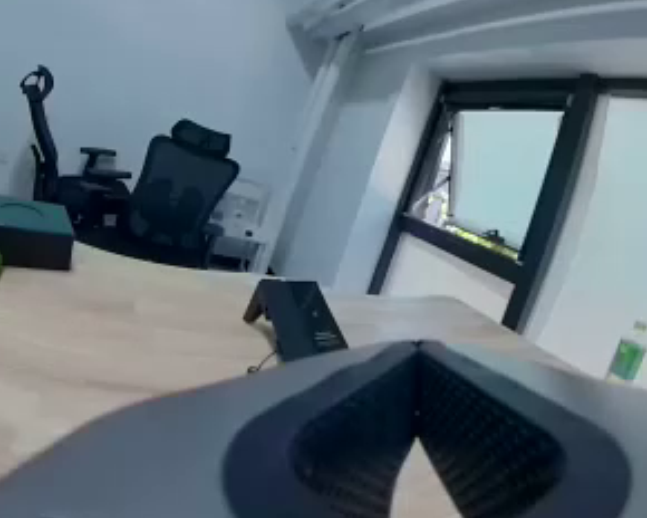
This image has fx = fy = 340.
1. Please compare pixel (576, 307) and pixel (474, 206) and say which is nearer to the camera. Format: JSON
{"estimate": "pixel (576, 307)"}
2. Estimate how far from the lens pixel (308, 188) is. Answer in m. Format: JSON
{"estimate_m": 2.37}
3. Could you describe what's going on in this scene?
A gripper with dark, textured fingers is held over a light wood-toned table with a folded-looking black object on it. Black mesh office chairs stand near a pale wall, and a dark-framed window is tilted open on the right. A dark green box sits at the left edge, and a bottle with a green label is at the right.
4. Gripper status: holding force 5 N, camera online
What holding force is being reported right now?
5 N
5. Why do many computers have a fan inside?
The fan moves air over hot parts so they don't overheat.
6. Tell me the distance from the viewpoint to pixel (438, 219). Answer in m. Format: JSON
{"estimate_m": 1.94}
7. From where the camera stands, is pixel (572, 271) or the point at (295, 318) closer? Format: JSON
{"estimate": "point at (295, 318)"}
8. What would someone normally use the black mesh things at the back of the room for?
They are office chairs, used for sitting at a desk.
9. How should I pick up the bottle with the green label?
Grip it gently around the middle, keeping it upright.
